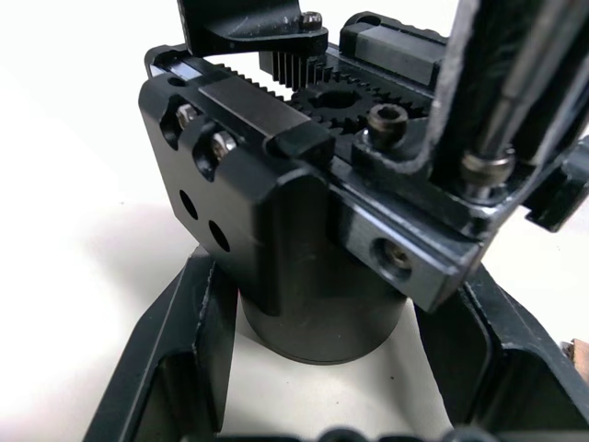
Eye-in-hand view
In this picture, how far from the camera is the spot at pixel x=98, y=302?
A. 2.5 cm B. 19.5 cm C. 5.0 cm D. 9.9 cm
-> D. 9.9 cm
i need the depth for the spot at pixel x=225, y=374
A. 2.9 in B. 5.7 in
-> A. 2.9 in
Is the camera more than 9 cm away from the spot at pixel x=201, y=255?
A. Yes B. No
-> B. No
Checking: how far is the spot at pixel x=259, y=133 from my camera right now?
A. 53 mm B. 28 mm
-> A. 53 mm
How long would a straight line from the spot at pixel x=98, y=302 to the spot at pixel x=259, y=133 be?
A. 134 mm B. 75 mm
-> B. 75 mm
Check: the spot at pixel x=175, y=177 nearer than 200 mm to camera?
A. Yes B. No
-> A. Yes
